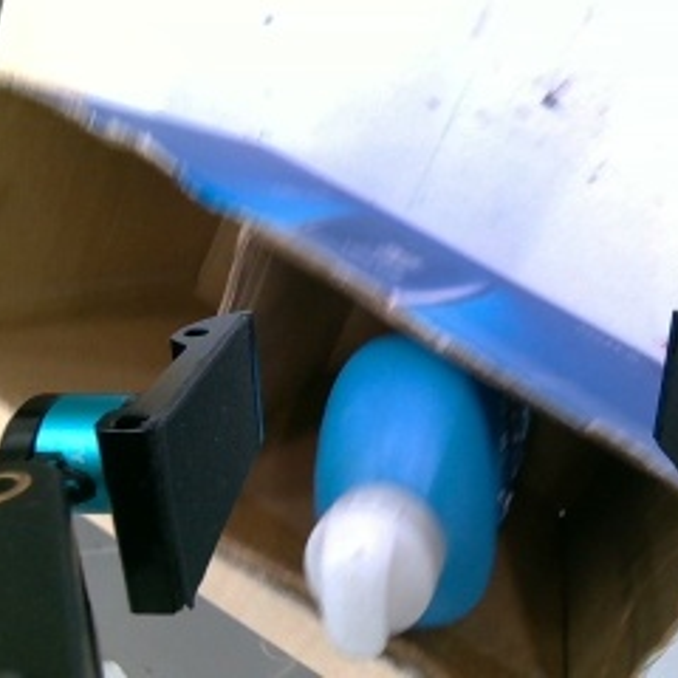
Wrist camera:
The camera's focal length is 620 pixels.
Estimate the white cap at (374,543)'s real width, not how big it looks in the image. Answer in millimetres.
Looks like 35 millimetres.
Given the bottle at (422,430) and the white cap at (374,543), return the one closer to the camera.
Closer: the white cap
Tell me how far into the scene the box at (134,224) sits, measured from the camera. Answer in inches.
Roughly 11 inches.
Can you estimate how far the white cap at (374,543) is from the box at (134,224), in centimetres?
Roughly 21 centimetres in a straight line.
